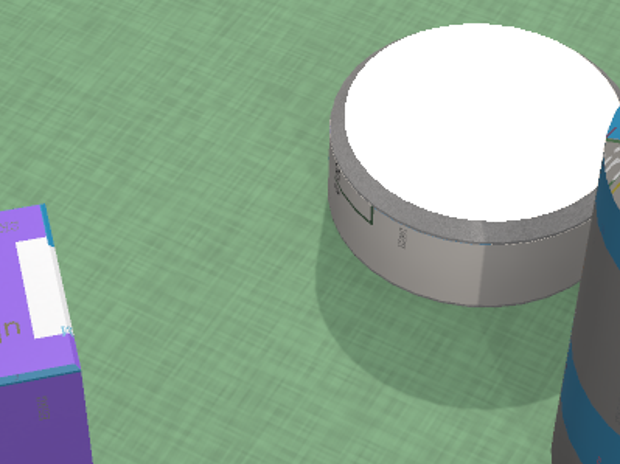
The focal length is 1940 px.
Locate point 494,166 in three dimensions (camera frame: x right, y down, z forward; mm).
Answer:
(50, -18, 528)

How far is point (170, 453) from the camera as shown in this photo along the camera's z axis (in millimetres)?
506

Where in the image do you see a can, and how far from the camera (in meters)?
(470, 163), 0.529 meters

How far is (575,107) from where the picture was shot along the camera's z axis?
543 mm

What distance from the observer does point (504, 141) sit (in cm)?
53.4

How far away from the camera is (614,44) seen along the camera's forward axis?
2.008ft

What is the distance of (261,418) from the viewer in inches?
20.25

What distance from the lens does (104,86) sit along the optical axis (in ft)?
1.96

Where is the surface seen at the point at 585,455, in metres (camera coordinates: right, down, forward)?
(0.065, 0.053, 0.467)

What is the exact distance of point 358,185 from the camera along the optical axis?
52.7cm

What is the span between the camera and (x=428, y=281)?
532mm
